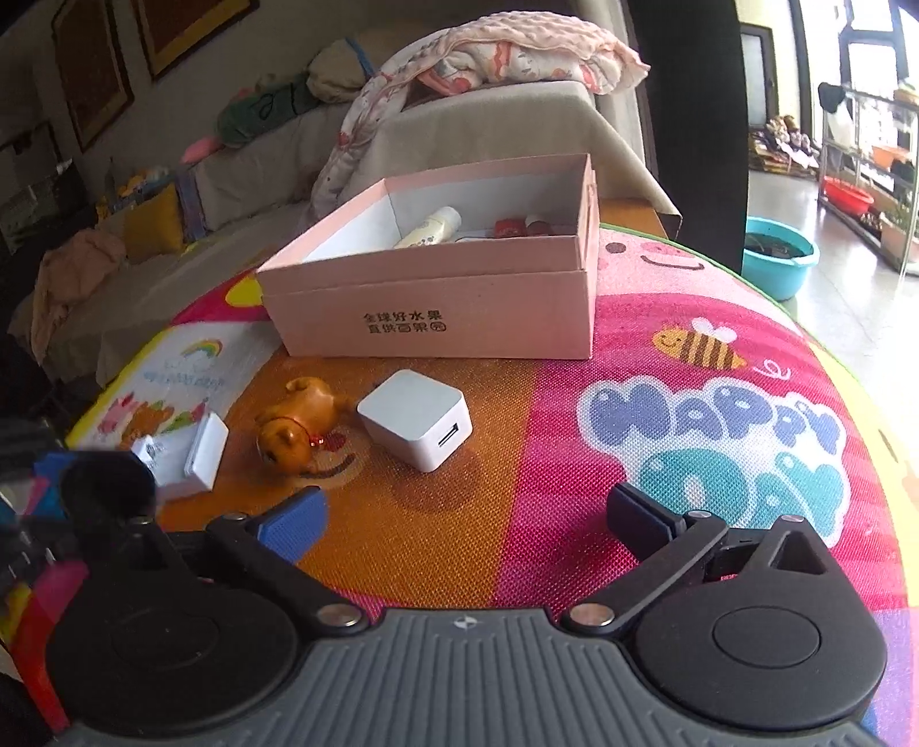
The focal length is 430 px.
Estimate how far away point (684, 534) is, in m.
0.082
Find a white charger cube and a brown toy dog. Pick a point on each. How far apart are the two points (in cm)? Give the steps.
White charger cube: pixel (417, 420), depth: about 17.9 cm
Brown toy dog: pixel (296, 428), depth: about 19.2 cm
Difference in the image plane: about 6.0 cm
Depth difference = 19.2 - 17.9 = 1.3 cm
Distance = sqrt(difference in the image plane^2 + depth difference^2) = sqrt(6.0^2 + 1.3^2) = 6.1 cm
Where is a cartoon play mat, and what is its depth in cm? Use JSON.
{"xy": [661, 357], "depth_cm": 20.5}
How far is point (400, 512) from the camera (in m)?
0.171
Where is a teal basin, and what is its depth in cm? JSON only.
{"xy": [778, 265], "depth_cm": 96.8}
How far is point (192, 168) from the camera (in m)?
1.190
